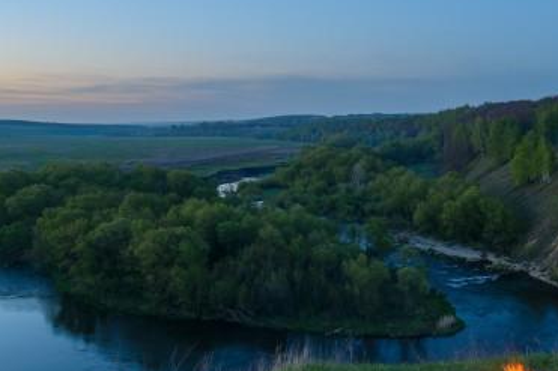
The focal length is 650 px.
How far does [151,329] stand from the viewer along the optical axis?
4252 centimetres

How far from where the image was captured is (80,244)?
49969 millimetres

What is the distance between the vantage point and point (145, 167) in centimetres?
7775

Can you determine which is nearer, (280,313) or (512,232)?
(280,313)

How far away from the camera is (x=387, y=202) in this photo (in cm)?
7729

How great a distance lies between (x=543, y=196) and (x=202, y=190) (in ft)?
121

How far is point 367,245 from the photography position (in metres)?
61.5

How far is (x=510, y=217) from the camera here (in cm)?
6351

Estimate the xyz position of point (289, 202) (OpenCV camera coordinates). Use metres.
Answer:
(1.28, 1.92, 80.36)

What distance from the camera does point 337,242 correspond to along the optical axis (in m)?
50.6

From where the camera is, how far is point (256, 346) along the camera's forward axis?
39344 mm

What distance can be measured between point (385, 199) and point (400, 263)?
23127 mm

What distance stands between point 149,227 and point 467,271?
26842 mm

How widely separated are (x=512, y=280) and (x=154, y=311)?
2855cm

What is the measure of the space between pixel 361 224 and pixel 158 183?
2360cm

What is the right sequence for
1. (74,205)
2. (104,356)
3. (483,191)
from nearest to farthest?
(104,356) < (74,205) < (483,191)

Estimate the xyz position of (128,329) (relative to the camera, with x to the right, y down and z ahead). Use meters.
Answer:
(-9.54, 9.08, 42.49)

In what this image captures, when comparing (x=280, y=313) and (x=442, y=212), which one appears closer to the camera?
(x=280, y=313)

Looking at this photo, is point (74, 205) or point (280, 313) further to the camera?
point (74, 205)

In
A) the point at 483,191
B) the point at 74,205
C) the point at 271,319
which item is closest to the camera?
the point at 271,319

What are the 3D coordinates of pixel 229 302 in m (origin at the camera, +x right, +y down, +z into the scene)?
(-3.33, 7.80, 44.80)

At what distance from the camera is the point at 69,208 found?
197ft

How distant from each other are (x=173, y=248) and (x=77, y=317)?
7718mm
